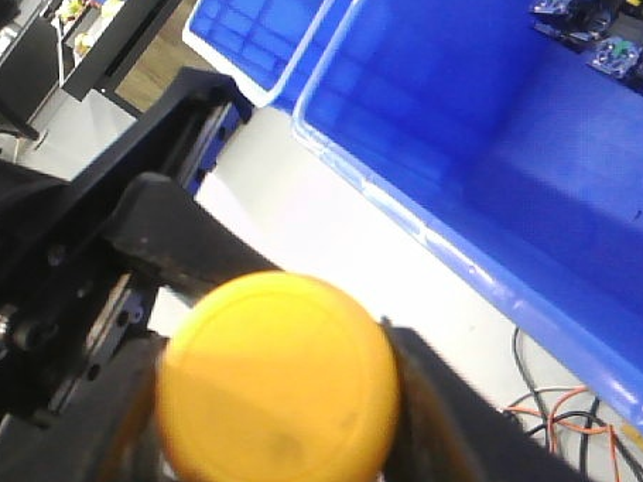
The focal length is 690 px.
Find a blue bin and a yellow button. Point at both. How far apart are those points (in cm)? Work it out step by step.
Blue bin: at (560, 188), depth ~ 48.5 cm
Yellow button: at (277, 388), depth ~ 10.1 cm
Difference across the image ~ 20.9 cm
Depth difference = 48.5 - 10.1 = 38.4 cm
Straight-line distance = sqrt(difference across the image**2 + depth difference**2) = sqrt(20.9**2 + 38.4**2) = 43.7 cm
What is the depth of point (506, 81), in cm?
54.7
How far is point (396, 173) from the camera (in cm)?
51.5
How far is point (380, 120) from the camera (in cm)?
52.9
